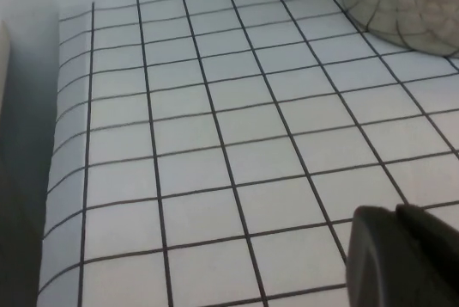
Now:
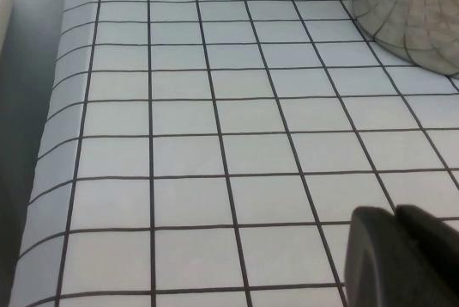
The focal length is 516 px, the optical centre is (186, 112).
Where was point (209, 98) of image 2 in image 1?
[209, 111]
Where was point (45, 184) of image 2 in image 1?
[56, 217]
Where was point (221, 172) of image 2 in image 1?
[228, 183]
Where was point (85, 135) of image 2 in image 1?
[90, 164]
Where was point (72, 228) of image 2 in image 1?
[86, 258]
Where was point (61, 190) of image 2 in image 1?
[72, 221]
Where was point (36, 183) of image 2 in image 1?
[48, 217]
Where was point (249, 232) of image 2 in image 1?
[261, 241]
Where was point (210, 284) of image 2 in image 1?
[227, 298]
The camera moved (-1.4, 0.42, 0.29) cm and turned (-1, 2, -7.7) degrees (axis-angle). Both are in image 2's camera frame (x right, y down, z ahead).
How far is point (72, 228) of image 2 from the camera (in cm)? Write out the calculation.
In image 1: (86, 258)
Lens distortion: small
Corrected for the turn = (86, 258) rotated by (1, -2, 7.7) degrees = (50, 234)
Disparity in x = 50 − 72 = -22 px
Pixels from centre = 50 − 186 = -136 px
Depth = (focal length × move right − pixels from centre × move ahead) ÷ disparity = (516 × (-1.4) − (-136) × 0.29) ÷ (-22) = (-722.4 − (-39.44)) ÷ (-22) = -682.96 ÷ (-22) = 31.0 cm
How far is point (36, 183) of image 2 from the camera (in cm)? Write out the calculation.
In image 1: (48, 217)
Lens distortion: small
Corrected for the turn = (48, 217) rotated by (1, -2, 7.7) degrees = (17, 188)
Disparity in x = 17 − 36 = -19 px
Pixels from centre = 17 − 186 = -169 px
Depth = (focal length × move right − pixels from centre × move ahead) ÷ disparity = (516 × (-1.4) − (-169) × 0.29) ÷ (-19) = (-722.4 − (-49.01)) ÷ (-19) = -673.39 ÷ (-19) = 35.4 cm
